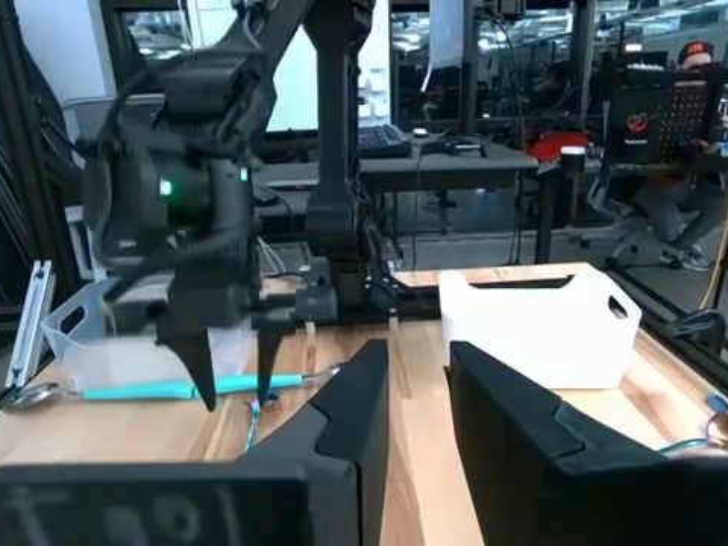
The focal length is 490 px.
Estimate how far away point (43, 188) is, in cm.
56.6
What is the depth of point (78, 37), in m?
2.896
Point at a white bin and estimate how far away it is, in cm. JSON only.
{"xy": [552, 331], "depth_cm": 47.1}
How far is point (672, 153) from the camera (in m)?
2.106
